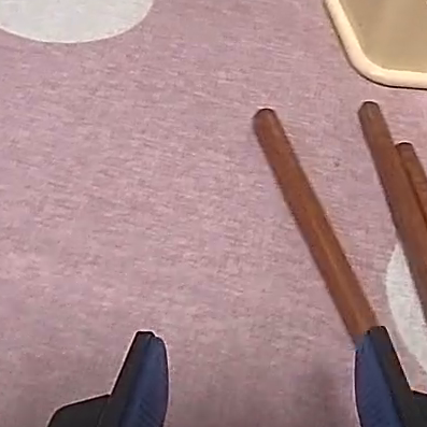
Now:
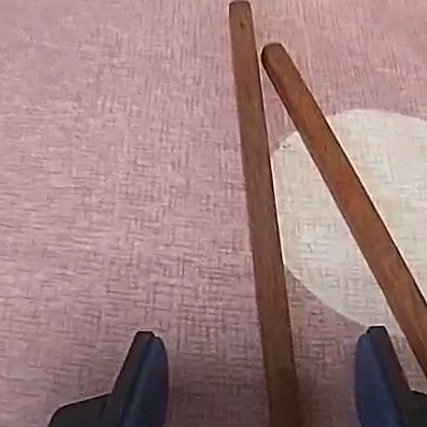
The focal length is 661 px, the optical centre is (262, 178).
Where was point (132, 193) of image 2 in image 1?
[278, 252]
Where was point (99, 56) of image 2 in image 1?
[250, 117]
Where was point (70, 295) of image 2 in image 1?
[218, 333]
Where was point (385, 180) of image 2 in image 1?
out of view
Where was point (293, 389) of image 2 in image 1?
out of view
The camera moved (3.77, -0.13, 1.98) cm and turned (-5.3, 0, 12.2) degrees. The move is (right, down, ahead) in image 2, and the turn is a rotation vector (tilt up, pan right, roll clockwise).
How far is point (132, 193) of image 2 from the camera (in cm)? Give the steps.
Match in image 1: (278, 252)
Lens distortion: small
Corrected for the turn = (278, 252) rotated by (5.3, 0, -12.2) degrees = (287, 186)
Disparity in x = 287 - 132 = 155 px
Pixels from centre = 287 - 262 = 25 px
Depth = (focal length * move right - pixels from centre * move ahead) / disparity = (661 * 3.77 - 25 * 1.98) / 155 = (2491.97 - 49.5) / 155 = 2442.47 / 155 = 15.8 cm
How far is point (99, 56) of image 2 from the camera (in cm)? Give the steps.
Match in image 1: (250, 117)
Lens distortion: too large to triangulate
Depth ≈ 18.7 cm
